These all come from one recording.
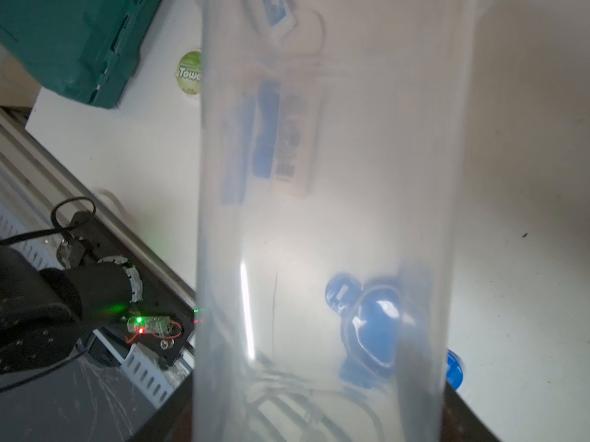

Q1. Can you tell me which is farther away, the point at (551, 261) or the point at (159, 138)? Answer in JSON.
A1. {"result": "point at (159, 138)"}

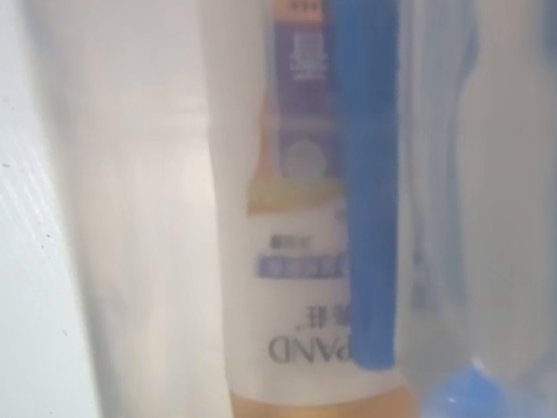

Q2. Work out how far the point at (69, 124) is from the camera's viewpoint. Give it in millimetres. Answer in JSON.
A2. {"result_mm": 159}

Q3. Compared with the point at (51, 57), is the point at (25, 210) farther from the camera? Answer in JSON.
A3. {"result": true}

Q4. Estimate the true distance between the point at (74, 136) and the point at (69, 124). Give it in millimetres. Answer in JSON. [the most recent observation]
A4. {"result_mm": 4}

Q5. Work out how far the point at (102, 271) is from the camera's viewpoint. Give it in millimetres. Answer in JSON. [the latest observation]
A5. {"result_mm": 184}

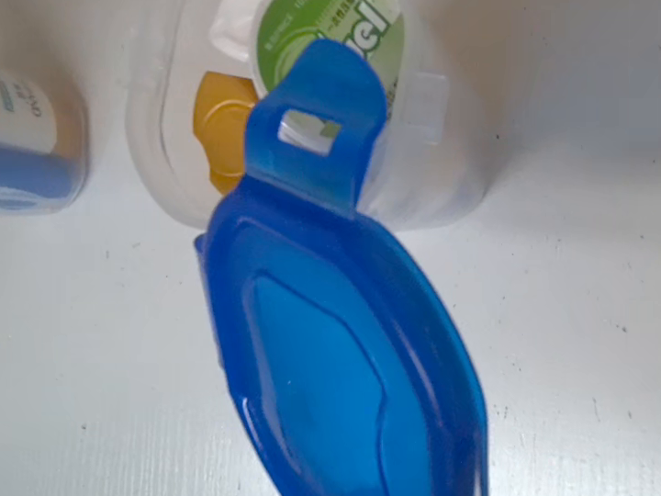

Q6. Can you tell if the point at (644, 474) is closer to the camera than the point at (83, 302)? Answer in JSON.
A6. {"result": true}

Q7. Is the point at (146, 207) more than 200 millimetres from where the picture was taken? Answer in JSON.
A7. {"result": true}

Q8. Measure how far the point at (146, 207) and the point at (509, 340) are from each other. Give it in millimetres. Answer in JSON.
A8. {"result_mm": 199}

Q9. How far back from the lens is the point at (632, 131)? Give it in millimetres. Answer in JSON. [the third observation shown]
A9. {"result_mm": 248}

